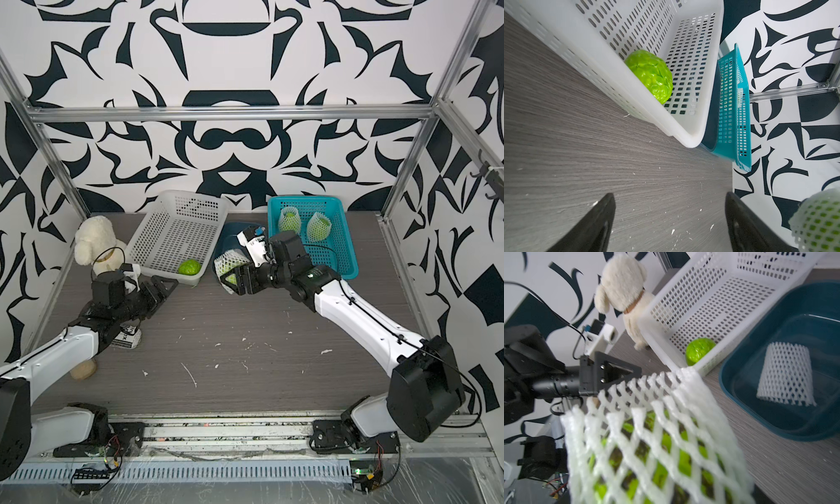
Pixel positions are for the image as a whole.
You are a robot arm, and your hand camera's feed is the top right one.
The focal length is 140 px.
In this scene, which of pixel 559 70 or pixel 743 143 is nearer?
pixel 559 70

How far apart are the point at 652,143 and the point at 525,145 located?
16.4 centimetres

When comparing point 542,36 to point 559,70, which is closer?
point 542,36

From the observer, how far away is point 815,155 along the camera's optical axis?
24.91 inches

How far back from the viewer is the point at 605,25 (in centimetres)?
18.1

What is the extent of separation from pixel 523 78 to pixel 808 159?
0.914 metres

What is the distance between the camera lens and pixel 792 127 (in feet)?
2.310

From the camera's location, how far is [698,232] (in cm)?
38.6

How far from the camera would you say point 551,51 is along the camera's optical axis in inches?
5.34

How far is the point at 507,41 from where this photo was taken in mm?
111

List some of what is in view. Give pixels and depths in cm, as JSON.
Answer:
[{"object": "white basket", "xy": [680, 133], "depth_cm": 13.4}]

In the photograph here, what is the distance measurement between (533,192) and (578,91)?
0.099 metres

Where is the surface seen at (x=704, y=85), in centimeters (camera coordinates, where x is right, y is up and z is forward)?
(4.8, 5.7, 21.1)

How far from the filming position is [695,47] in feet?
0.856

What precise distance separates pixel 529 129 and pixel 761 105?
93.0 cm

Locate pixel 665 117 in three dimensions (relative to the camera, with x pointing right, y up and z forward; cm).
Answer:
(-0.5, 0.7, 11.6)

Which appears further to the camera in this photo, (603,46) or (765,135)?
(765,135)

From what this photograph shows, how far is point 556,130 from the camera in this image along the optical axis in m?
0.137
